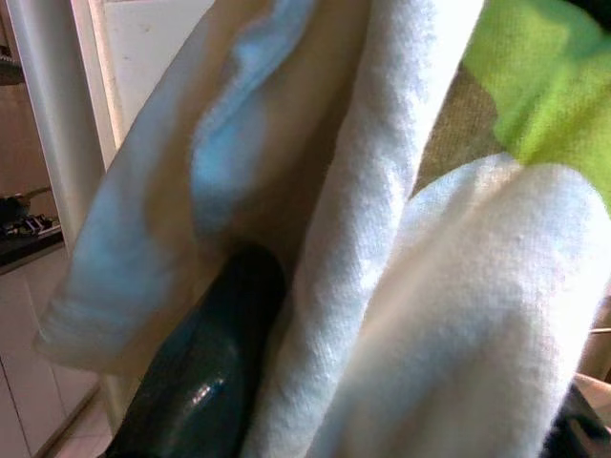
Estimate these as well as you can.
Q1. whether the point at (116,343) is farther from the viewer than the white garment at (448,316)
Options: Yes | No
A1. Yes

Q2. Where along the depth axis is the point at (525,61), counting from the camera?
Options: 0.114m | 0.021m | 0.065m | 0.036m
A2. 0.065m

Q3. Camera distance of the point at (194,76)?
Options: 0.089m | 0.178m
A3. 0.089m

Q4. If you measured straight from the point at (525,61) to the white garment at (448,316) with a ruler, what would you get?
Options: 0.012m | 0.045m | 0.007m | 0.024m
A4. 0.045m

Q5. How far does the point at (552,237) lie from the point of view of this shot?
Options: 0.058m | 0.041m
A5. 0.058m

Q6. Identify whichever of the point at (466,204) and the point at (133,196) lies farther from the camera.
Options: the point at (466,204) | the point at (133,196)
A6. the point at (133,196)

